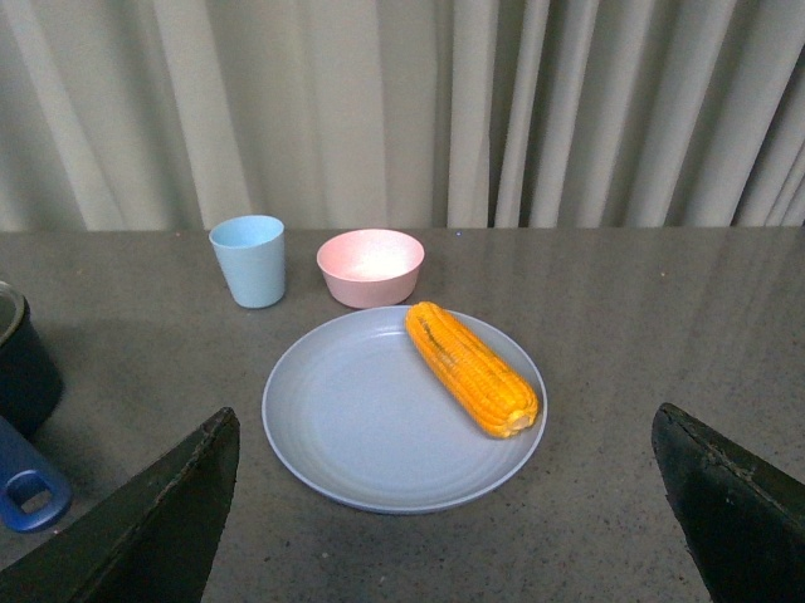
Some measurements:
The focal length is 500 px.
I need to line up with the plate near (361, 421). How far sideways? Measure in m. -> 0.042 meters to the left
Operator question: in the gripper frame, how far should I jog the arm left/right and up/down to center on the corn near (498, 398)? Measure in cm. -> 6.3 centimeters to the right and 17.5 centimeters down
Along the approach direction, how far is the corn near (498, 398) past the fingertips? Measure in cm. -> 21.2 centimeters
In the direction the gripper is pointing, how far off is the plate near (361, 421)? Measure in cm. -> 23.0 centimeters
